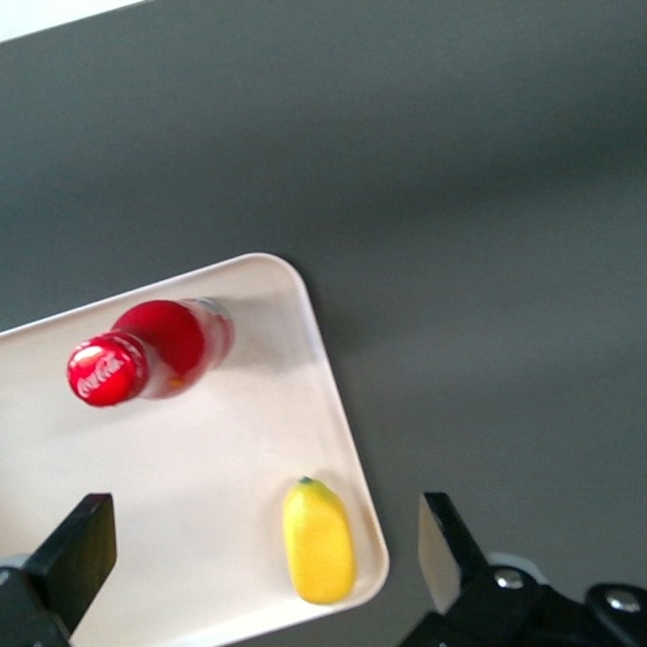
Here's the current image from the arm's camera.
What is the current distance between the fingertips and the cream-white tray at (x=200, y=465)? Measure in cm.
23.3cm
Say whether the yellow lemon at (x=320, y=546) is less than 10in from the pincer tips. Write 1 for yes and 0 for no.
1
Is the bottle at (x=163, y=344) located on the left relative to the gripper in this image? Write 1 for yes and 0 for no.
1
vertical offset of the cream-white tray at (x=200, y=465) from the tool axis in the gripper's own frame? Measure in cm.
down 7.7cm
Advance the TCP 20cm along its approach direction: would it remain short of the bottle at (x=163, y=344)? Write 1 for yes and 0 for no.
0
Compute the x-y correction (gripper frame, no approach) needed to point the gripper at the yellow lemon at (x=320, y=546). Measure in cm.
right 2.5cm / down 11.4cm
